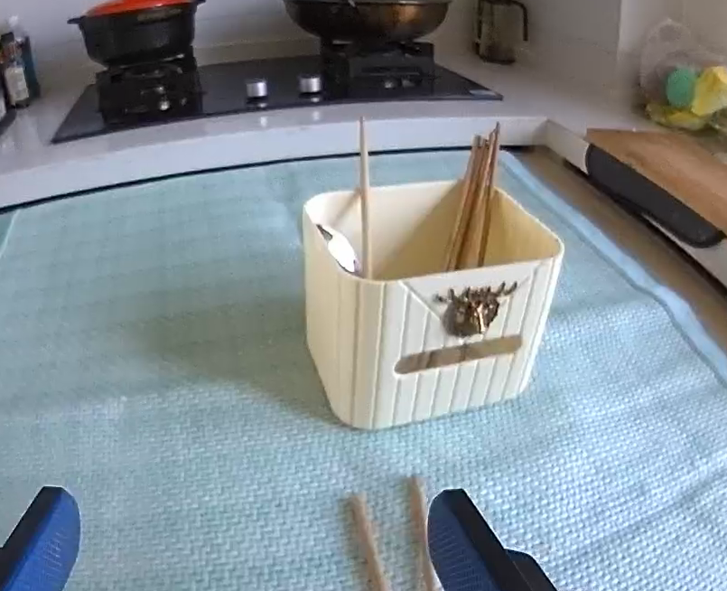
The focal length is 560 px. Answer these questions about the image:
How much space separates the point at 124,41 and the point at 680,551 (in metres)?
1.008

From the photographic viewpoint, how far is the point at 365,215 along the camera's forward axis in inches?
16.39

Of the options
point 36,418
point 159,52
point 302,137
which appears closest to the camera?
point 36,418

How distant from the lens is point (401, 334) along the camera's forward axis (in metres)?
0.345

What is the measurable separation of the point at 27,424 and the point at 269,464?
0.194 m

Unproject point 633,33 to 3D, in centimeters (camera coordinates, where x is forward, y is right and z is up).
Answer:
(91.2, 54.7, 50.8)

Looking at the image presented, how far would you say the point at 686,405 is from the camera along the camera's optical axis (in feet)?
1.390

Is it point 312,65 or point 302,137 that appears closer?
point 302,137

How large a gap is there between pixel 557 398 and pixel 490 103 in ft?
2.065

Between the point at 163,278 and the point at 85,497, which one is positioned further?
the point at 163,278

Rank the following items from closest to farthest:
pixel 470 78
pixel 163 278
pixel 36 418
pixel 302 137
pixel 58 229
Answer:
1. pixel 36 418
2. pixel 163 278
3. pixel 58 229
4. pixel 302 137
5. pixel 470 78

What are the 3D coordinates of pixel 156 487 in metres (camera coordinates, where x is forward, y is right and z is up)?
(0.336, -0.135, -0.127)

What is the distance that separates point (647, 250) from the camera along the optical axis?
642 mm

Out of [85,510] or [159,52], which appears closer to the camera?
[85,510]

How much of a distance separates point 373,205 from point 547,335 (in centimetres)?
19.9

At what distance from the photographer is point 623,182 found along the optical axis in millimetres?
706

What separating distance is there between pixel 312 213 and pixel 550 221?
398mm

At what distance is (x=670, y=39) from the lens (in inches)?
34.94

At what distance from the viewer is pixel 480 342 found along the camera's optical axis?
14.65 inches

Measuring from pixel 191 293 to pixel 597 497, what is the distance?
40.2 cm

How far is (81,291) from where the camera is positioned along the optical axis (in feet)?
1.702

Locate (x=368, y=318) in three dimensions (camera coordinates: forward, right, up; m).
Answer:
(0.333, 0.003, -0.014)

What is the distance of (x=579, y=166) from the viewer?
2.642ft
